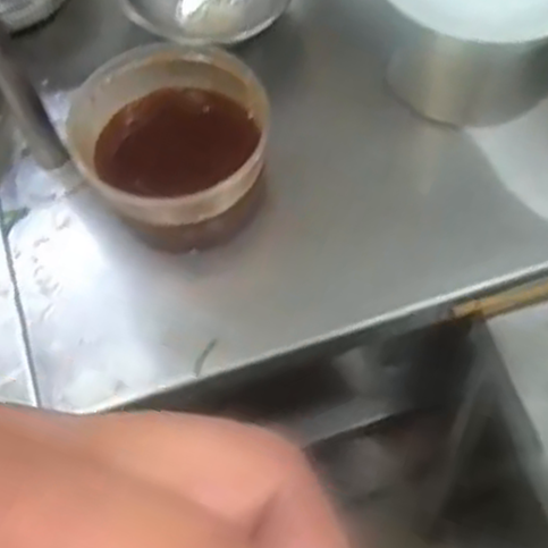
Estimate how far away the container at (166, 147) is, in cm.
67.8
